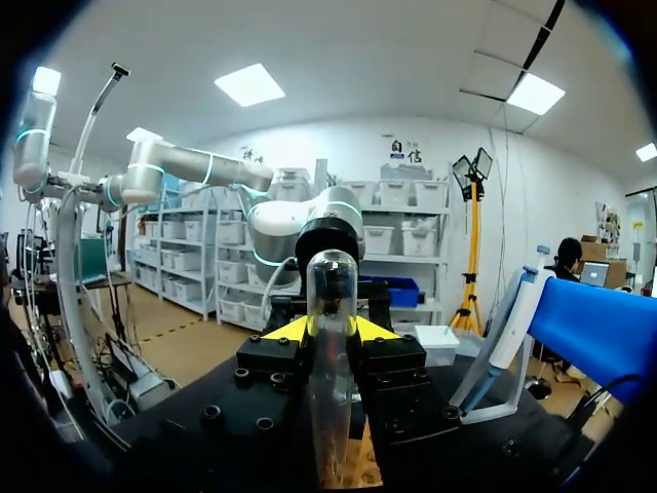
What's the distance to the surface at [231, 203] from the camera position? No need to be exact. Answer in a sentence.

From where the picture was taken, the surface at [231, 203] is about 2.2 m away.

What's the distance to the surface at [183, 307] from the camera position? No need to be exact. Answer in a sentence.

From where the picture was taken, the surface at [183, 307] is about 2.4 m away.

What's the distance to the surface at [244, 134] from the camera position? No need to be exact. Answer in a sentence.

From where the picture was taken, the surface at [244, 134] is about 2.8 m away.

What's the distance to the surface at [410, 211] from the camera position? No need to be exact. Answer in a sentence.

From where the picture was taken, the surface at [410, 211] is about 1.7 m away.

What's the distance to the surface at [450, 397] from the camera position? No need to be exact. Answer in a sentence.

From where the picture was taken, the surface at [450, 397] is about 0.3 m away.

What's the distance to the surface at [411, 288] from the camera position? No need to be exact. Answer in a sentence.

From where the picture was taken, the surface at [411, 288] is about 1.8 m away.

